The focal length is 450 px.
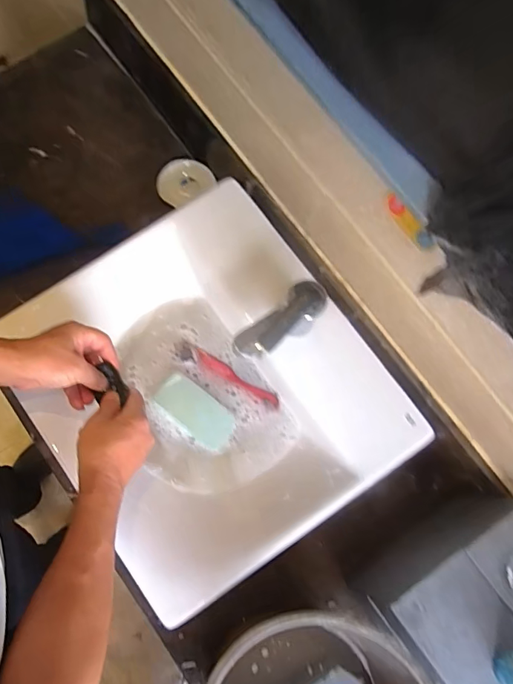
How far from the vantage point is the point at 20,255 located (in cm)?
71.0

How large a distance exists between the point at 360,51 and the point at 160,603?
633mm

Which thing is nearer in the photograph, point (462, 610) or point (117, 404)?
point (117, 404)

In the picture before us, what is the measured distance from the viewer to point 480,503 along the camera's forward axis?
691 mm

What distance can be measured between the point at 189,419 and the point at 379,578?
0.34 metres

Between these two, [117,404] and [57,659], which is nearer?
[57,659]

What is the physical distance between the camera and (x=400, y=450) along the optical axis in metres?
0.63

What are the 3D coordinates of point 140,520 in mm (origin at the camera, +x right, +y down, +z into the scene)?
(-156, 239, 554)

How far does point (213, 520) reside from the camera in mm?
569

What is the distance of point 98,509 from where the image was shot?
0.41 m

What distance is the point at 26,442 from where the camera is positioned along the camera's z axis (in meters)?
1.21

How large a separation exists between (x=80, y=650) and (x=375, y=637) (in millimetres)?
334

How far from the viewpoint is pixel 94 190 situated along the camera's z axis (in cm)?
80.8

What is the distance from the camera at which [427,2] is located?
492 millimetres

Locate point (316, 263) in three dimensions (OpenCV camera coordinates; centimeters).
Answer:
(7.4, -10.6, 72.9)

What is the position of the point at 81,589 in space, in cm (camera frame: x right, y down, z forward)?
(-15.6, 22.3, 35.5)

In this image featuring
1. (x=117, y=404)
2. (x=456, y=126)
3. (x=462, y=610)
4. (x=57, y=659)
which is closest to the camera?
(x=57, y=659)

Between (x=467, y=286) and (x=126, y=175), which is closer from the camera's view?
(x=467, y=286)

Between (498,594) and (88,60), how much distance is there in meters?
1.06

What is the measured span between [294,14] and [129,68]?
506 millimetres

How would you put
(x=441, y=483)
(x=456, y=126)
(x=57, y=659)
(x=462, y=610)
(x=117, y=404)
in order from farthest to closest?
1. (x=441, y=483)
2. (x=462, y=610)
3. (x=117, y=404)
4. (x=456, y=126)
5. (x=57, y=659)

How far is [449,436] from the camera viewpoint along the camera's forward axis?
0.70 meters

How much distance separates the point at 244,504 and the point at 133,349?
0.883ft
